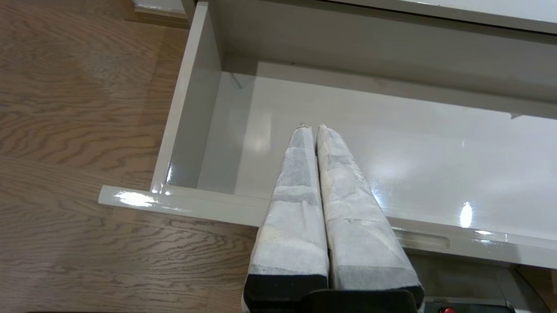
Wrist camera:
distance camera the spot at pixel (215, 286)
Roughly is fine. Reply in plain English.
That's 861 millimetres.
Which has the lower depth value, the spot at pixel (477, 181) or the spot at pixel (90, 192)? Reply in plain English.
The spot at pixel (477, 181) is nearer the lens.
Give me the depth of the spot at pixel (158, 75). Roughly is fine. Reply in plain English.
1040 millimetres, roughly.
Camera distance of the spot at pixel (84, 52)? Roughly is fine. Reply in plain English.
That's 1059 millimetres.
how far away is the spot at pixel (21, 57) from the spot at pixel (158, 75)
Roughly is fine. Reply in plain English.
Somewhere around 446 millimetres.
